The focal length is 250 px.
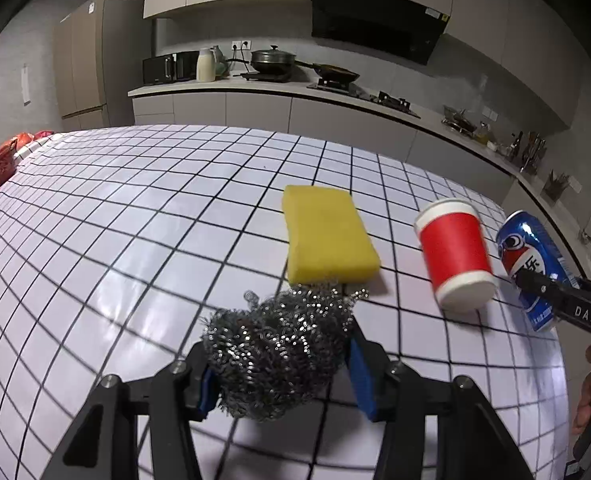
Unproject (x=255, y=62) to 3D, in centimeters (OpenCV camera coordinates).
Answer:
(-25.3, -123.2, 133.2)

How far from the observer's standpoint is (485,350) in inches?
5.71

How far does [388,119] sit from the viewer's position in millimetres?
1241

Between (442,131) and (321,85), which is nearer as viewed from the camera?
(442,131)

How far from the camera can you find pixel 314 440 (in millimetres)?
98

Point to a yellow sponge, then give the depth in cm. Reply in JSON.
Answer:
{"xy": [325, 234], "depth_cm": 18.2}

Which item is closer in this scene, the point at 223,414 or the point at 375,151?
the point at 223,414

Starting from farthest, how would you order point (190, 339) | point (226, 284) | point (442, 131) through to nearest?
1. point (442, 131)
2. point (226, 284)
3. point (190, 339)

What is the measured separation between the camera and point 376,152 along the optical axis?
1399mm

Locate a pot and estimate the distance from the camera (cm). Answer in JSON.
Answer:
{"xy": [274, 59], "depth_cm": 130.9}

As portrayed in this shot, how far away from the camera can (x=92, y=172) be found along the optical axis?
270mm

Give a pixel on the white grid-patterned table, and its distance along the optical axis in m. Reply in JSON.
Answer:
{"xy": [115, 234], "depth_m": 0.186}

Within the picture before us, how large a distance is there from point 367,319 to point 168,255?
0.162 metres

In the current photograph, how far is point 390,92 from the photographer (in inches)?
60.28

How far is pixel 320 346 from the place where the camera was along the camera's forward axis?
0.086 m

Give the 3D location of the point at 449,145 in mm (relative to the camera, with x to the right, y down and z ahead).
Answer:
(959, -606, 1218)

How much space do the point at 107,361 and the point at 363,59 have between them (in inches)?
80.35

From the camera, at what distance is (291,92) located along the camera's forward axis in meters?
1.261

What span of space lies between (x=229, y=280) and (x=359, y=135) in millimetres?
1424

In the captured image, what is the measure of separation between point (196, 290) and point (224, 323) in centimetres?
8.6

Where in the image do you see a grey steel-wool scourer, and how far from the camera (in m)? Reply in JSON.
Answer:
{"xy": [278, 346], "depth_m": 0.081}
